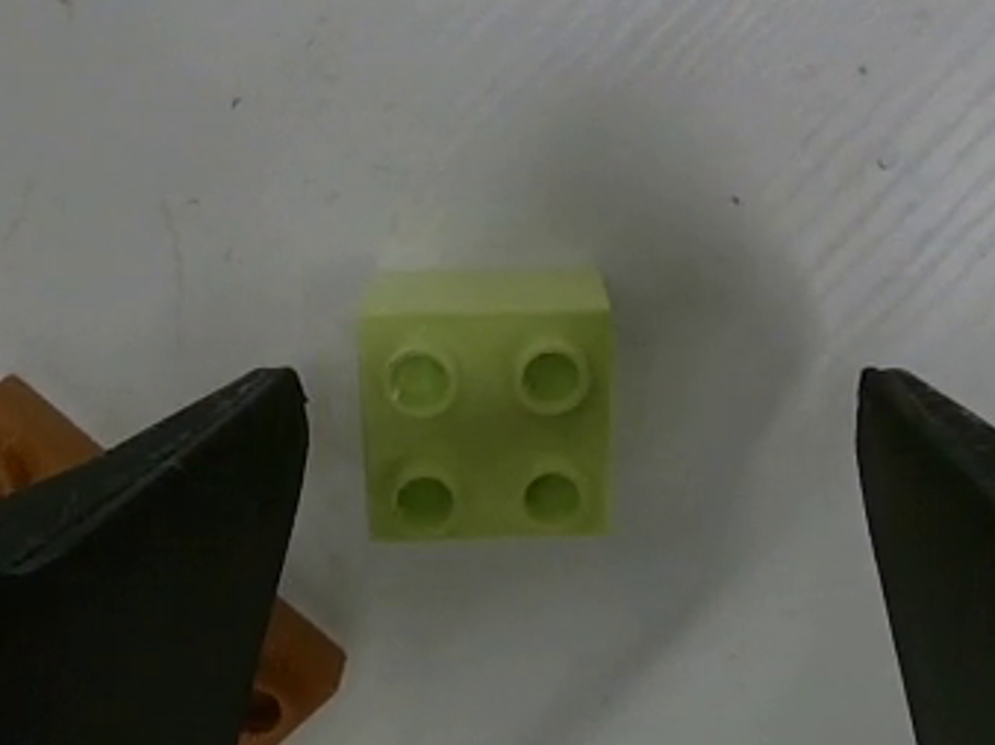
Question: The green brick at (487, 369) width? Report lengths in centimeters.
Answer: 3.1 centimeters.

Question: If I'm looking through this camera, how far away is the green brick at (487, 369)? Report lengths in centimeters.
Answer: 14.3 centimeters.

